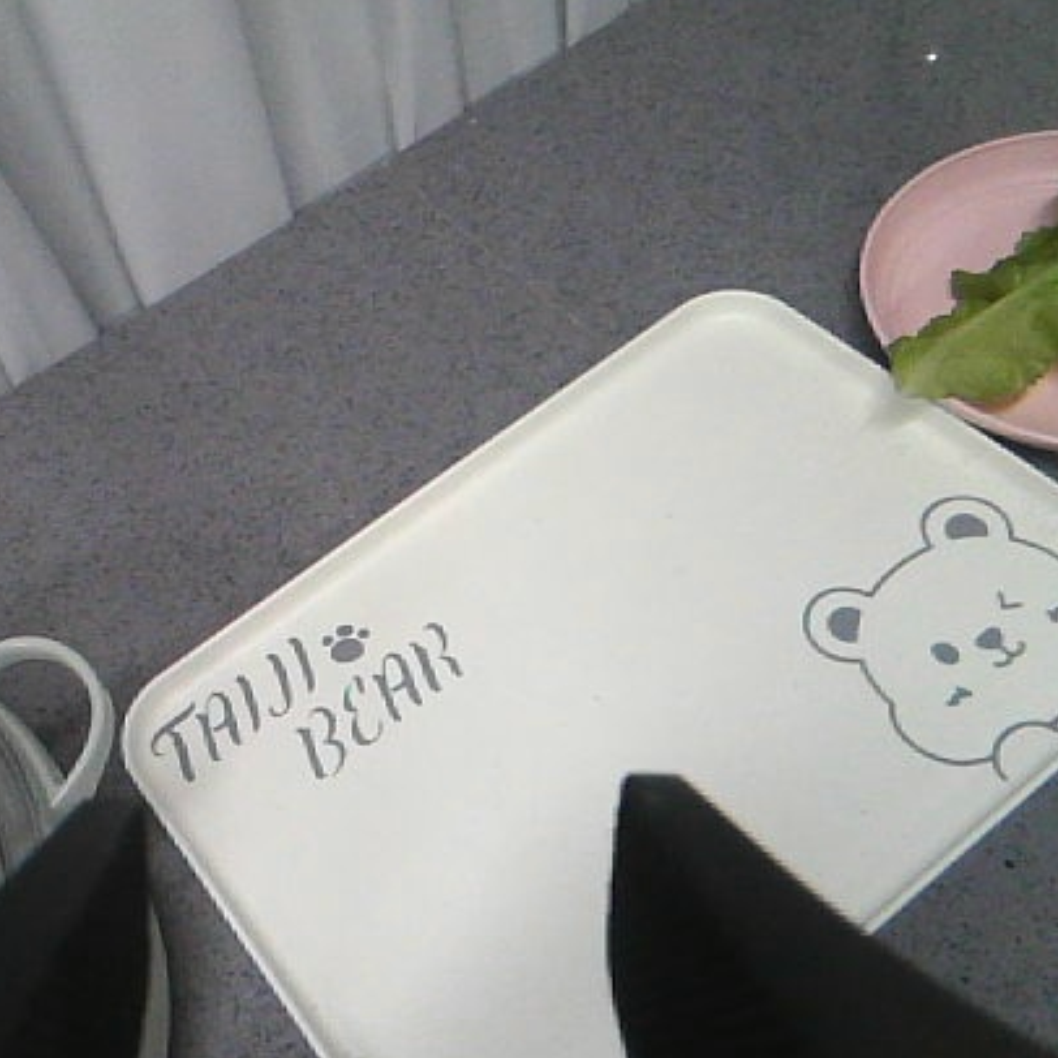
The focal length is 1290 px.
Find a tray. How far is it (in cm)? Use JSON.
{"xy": [741, 569], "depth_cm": 56.1}
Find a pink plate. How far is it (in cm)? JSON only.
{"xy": [960, 212], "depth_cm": 63.6}
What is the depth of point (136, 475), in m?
0.664
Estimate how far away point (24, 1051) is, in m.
0.081
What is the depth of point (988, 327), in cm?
58.5
